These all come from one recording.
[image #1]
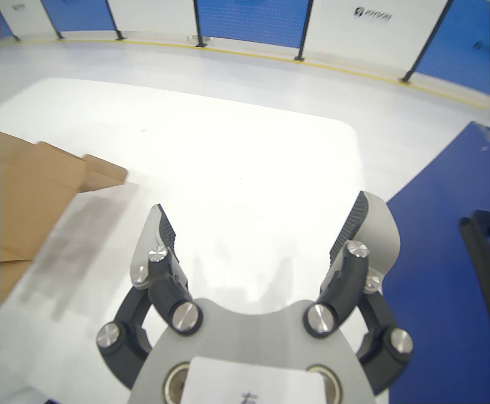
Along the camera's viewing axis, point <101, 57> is 2.57 m out.
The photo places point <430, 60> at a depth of 2.15 m.
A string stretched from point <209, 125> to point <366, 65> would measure 3.03 m.
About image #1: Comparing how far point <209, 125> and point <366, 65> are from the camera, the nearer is point <209, 125>.
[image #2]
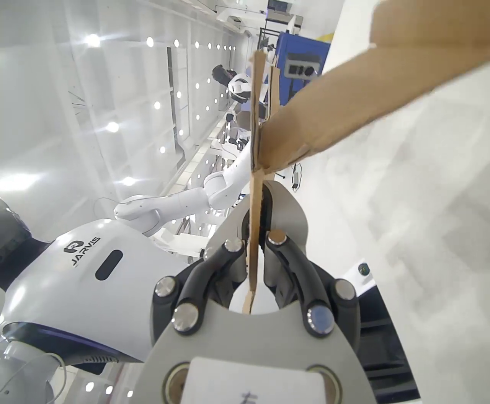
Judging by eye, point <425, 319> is 0.16 m from the camera.
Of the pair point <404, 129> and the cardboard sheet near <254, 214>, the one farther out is point <404, 129>.
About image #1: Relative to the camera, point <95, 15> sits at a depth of 2.69 m.
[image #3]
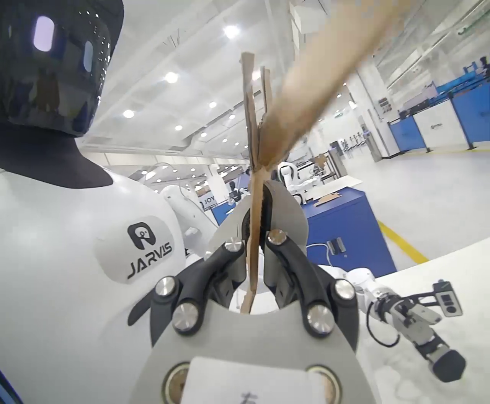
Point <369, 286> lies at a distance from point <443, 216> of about 2.58 m.
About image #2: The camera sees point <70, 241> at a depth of 0.34 m.
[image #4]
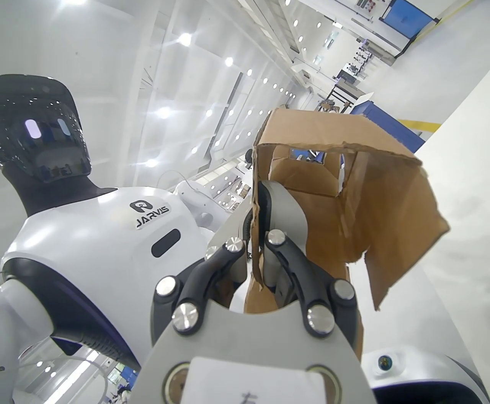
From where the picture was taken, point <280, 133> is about 0.10 m away.
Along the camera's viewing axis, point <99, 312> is 0.22 m out.
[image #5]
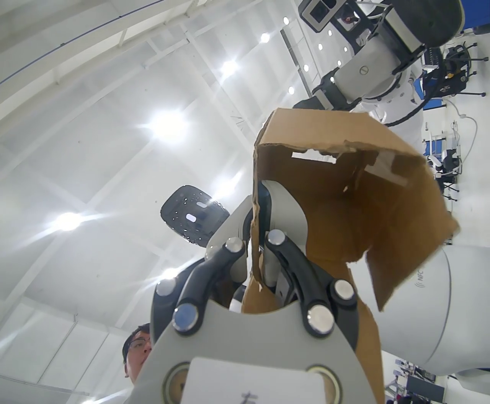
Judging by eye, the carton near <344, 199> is 0.18 m from the camera.
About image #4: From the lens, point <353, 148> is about 0.09 m away.
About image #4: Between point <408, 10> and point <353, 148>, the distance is 6.54 m.
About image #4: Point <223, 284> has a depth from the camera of 0.08 m.
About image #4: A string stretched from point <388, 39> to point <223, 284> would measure 6.81 m.
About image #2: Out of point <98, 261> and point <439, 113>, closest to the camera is point <439, 113>.
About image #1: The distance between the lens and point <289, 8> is 2.23 m.
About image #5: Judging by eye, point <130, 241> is 3.41 m from the camera.
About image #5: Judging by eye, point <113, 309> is 3.36 m from the camera.
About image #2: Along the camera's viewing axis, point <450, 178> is 0.17 m out.
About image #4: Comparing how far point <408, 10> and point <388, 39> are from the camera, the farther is point <388, 39>.
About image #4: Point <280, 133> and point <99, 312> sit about 0.31 m from each other.
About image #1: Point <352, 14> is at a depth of 2.08 m.
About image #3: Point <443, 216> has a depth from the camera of 2.13 m.
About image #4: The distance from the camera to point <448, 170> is 0.44 m.
